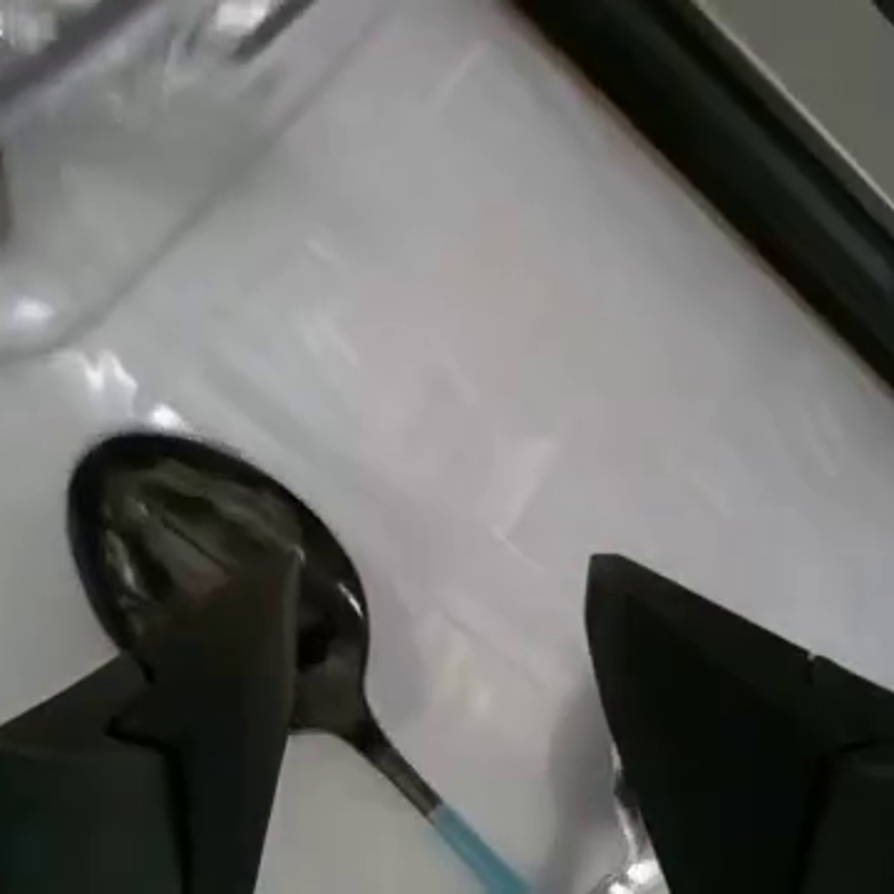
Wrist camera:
If the image is given a quarter turn counterclockwise, would the teal handle @ (473,853) end up above or below the spoon @ (180,510)?
above
Scanning the image from right to left, is the spoon @ (180,510) passed before the teal handle @ (473,853)?
no
